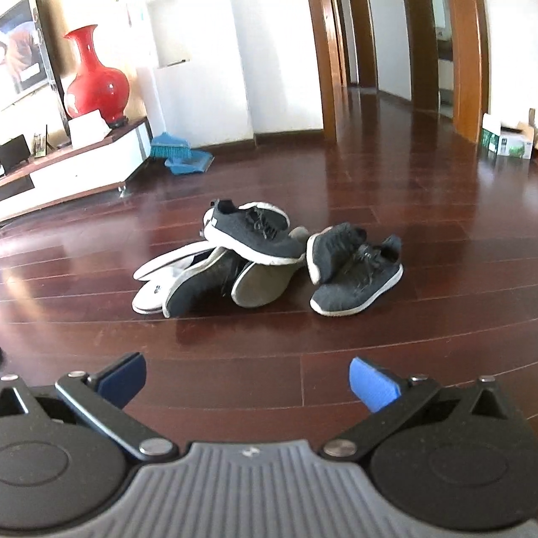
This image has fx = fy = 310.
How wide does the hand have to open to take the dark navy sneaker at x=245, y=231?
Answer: About 11.5 centimeters.
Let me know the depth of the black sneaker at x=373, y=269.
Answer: About 64.2 centimeters.
